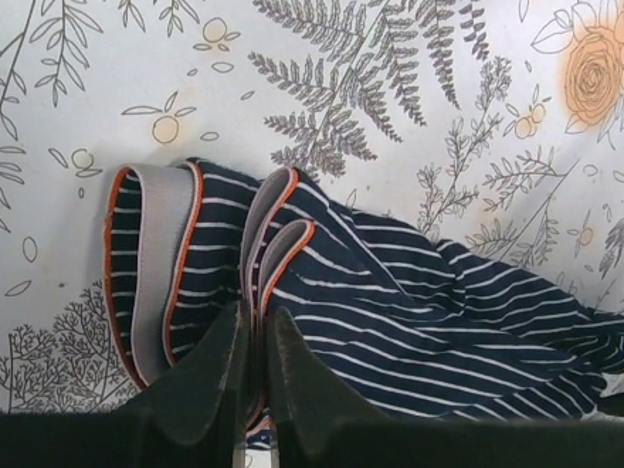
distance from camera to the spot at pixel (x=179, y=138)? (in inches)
6.7 inches
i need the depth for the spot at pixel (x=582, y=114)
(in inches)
10.5 inches
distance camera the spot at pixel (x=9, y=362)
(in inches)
6.2 inches
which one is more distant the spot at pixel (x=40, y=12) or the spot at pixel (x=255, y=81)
the spot at pixel (x=255, y=81)
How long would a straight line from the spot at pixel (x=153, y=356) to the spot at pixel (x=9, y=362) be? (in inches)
1.7 inches
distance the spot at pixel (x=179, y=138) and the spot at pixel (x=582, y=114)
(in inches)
7.6 inches
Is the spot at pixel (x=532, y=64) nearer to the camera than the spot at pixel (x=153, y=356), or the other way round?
the spot at pixel (x=153, y=356)
